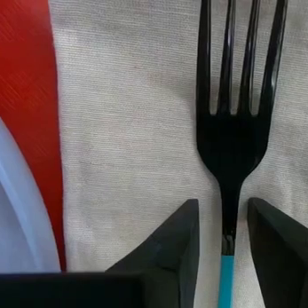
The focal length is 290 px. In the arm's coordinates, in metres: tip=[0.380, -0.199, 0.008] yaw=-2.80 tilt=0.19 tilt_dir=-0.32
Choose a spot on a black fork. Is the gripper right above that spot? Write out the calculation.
Black fork: at (233, 133)
Where the gripper would land: (224, 207)
Offset right in the image ≈ 0.003 m
Offset up in the image ≈ 0.029 m
Image right, in the arm's axes = (cos(yaw), sin(yaw)) = (cos(-2.80), sin(-2.80)) = (-0.942, -0.335)
Image up, in the arm's axes = (-sin(yaw), cos(yaw)) = (0.335, -0.942)
Move = offset right × image right + offset up × image up = 0.003 × (-0.942, -0.335) + 0.029 × (0.335, -0.942) = (0.007, -0.028) m
Goal = tip + move = (0.380, -0.199) + (0.007, -0.028) = (0.387, -0.227) m
Length of the move = √(0.007² + (-0.028)²) = 0.029 m
Lined up (within 0.02 m)? 0.029 ≥ 0.02, so no
